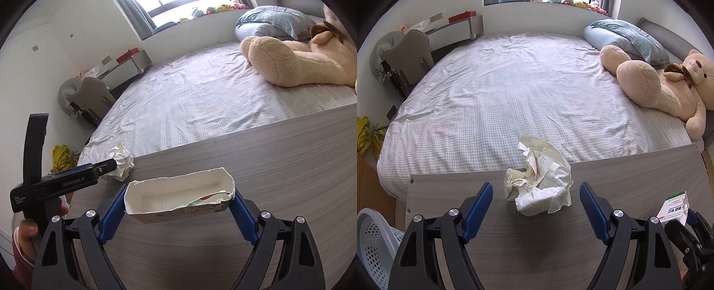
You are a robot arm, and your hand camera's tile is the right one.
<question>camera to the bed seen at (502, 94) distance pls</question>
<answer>The depth is 39.1 cm.</answer>
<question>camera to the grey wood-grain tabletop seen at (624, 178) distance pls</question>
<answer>The depth is 16.7 cm.</answer>
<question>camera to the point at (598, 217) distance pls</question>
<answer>The depth is 7.4 cm.</answer>
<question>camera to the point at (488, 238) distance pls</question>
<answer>The depth is 12.5 cm.</answer>
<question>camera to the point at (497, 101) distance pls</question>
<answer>The depth is 37.0 cm.</answer>
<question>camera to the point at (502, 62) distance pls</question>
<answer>The depth is 53.1 cm.</answer>
